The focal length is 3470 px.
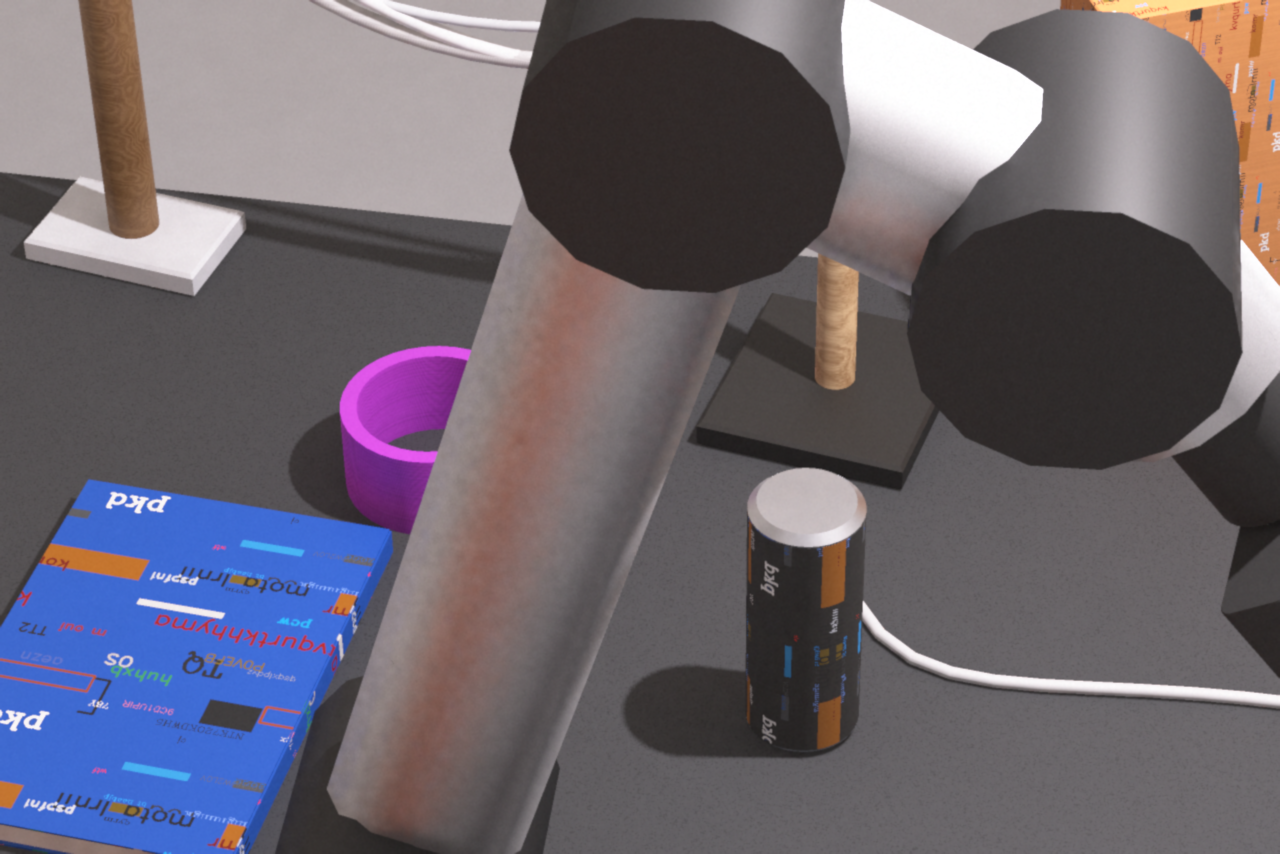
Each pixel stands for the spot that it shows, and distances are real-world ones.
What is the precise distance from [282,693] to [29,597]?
0.145 meters

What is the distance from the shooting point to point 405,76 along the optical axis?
3147 millimetres

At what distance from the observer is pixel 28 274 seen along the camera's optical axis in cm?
189.9

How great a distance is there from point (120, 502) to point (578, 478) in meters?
0.554

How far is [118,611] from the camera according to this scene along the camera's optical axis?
1665mm

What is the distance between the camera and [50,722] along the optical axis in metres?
1.607

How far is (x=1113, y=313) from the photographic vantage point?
1.118 m

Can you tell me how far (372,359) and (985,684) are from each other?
39.8 centimetres

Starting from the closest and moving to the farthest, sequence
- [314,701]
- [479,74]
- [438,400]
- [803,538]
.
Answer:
1. [803,538]
2. [314,701]
3. [438,400]
4. [479,74]

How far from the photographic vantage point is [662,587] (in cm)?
169.5

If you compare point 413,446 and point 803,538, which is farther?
point 413,446

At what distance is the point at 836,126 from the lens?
1.099 metres

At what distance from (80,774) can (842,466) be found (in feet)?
1.377

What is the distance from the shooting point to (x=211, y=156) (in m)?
3.053

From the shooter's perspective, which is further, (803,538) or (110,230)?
(110,230)

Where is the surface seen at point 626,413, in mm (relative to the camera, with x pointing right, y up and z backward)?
(-5, 5, -1207)

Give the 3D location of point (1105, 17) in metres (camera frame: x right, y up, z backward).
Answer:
(0.158, 0.139, -1.181)
